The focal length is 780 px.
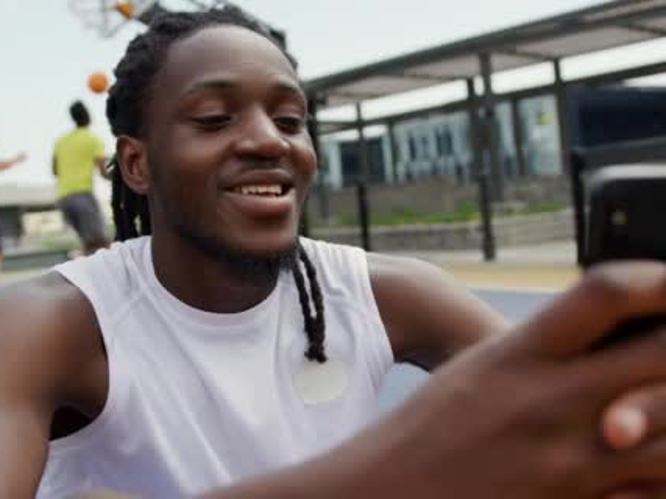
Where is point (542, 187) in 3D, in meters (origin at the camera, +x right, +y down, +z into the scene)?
(4.35, -1.29, 16.64)

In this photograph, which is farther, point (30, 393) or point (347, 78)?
point (347, 78)

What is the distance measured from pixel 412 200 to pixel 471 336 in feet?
55.4

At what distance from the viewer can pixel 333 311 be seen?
1.44 m

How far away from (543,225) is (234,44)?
11849 millimetres

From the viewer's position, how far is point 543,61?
51.8ft

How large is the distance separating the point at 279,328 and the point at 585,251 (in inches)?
32.9

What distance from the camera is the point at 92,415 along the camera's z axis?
1.24 m

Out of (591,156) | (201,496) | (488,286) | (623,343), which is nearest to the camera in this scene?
(623,343)

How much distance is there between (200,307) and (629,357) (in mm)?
934

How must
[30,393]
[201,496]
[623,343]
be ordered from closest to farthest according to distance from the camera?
1. [623,343]
2. [201,496]
3. [30,393]

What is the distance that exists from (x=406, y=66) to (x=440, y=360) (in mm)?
12854

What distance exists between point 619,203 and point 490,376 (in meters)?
0.16

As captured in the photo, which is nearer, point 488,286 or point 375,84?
point 488,286

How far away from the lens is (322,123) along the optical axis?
18.8 meters

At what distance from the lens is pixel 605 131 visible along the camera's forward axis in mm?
24300

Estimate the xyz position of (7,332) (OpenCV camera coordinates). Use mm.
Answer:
(-468, 120, 1093)

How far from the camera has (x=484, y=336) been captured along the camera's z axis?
1.40 meters

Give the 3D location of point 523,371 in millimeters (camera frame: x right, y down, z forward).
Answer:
(135, 87, 568)

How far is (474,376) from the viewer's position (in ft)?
1.93

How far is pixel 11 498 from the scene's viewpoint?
3.07 feet

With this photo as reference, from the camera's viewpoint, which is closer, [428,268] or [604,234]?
[604,234]

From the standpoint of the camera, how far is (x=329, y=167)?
22.6 metres
